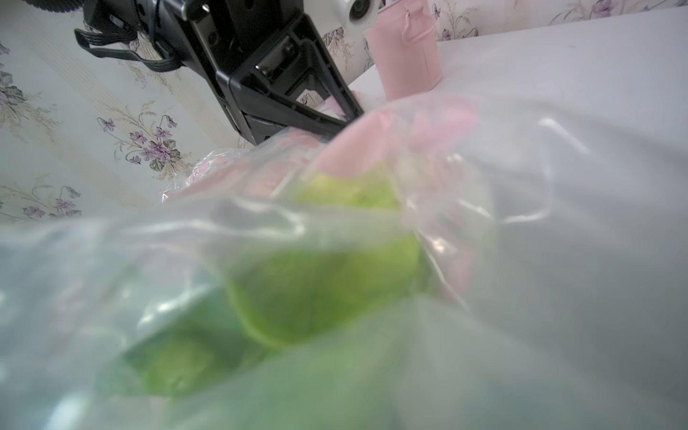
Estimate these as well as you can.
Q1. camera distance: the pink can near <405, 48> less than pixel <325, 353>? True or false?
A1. false

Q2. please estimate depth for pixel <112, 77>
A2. 42.3 cm

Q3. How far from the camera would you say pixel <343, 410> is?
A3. 9.2 cm

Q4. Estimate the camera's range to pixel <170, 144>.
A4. 49.4 cm

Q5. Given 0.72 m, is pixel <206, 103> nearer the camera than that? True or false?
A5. true

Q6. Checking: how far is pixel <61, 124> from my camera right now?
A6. 41.3 cm

